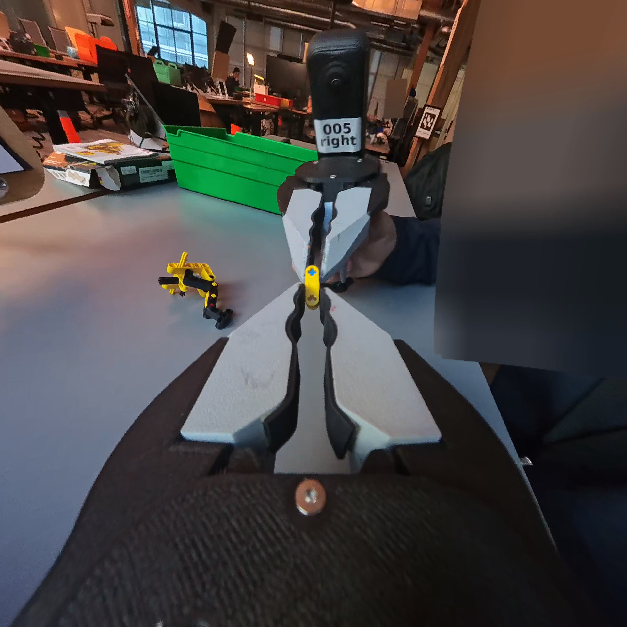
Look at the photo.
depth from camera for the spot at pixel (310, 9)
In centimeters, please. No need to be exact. 480
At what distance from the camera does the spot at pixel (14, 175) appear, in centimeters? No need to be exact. 26
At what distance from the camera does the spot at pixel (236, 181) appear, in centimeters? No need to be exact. 49
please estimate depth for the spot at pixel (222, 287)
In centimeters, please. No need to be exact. 30
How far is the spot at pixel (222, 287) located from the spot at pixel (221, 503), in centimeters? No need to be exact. 27
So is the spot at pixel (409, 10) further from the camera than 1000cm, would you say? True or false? False.
